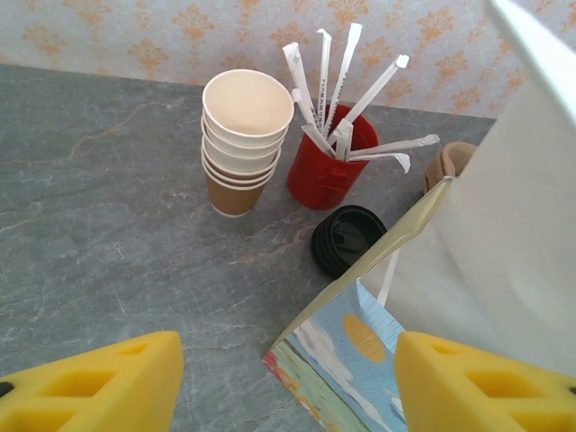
the spot at (x=47, y=79) compared to the spot at (x=157, y=323), nearer: the spot at (x=157, y=323)
the spot at (x=112, y=351) compared to the spot at (x=330, y=120), nearer: the spot at (x=112, y=351)
the spot at (x=214, y=146) compared to the spot at (x=372, y=148), nearer: the spot at (x=214, y=146)
camera-to-spot at (x=18, y=212) distance: 42.3 cm
true distance the spot at (x=214, y=146) to the spot at (x=330, y=120): 18.2 cm
Euclidean distance the spot at (x=18, y=212) to the spot at (x=112, y=351): 44.7 cm
